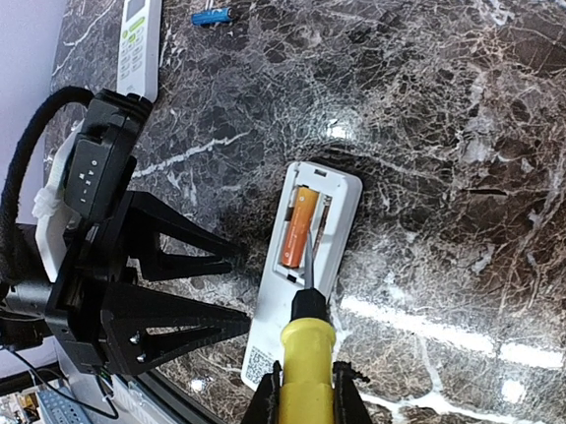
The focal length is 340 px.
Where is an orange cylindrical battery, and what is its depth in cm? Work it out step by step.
Pixel: (307, 197)
Endpoints: (288, 267), (309, 189)
Size in the image = √((309 - 288)² + (267 - 189)²) = 81 px
Physical size ≈ 4.2 cm
Depth = focal length · physical size / size in the image = 340 · 4.2 / 81 = 17.6 cm
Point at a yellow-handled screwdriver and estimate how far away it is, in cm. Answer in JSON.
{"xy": [307, 402], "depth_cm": 7.3}
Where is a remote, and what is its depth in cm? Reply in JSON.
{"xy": [139, 49], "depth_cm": 25.1}
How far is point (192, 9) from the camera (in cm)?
23.3
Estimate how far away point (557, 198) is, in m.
0.119
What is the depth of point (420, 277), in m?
0.158
